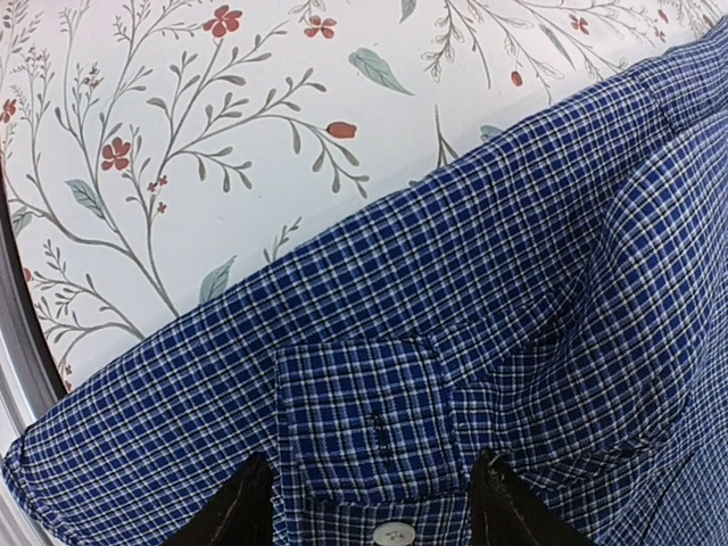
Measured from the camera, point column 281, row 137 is 14.1 centimeters away.
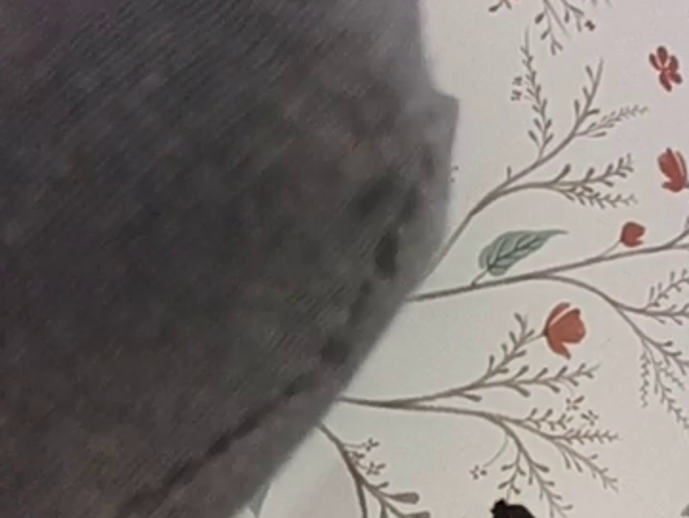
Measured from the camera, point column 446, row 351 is 17.5 centimeters away.
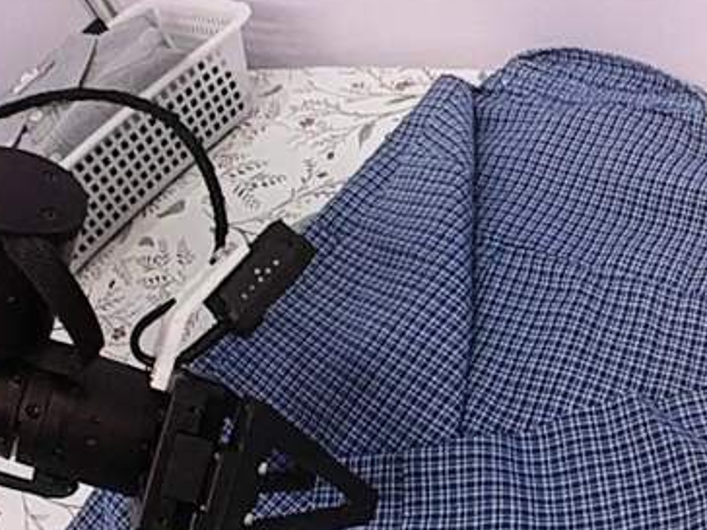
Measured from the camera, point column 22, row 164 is 22.7 centimeters away.
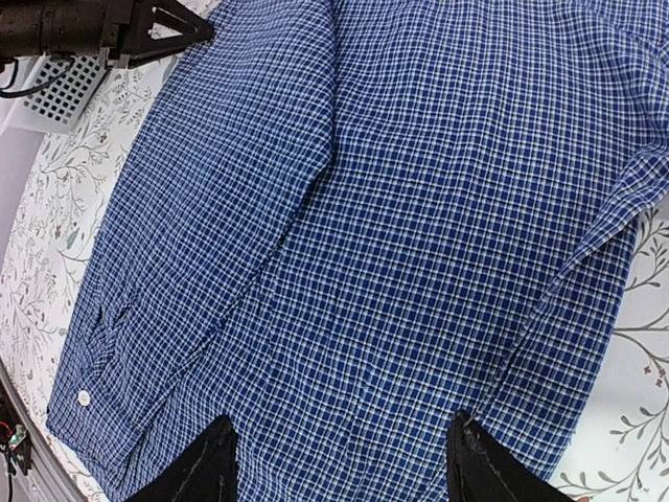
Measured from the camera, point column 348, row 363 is 17.7 centimeters away.
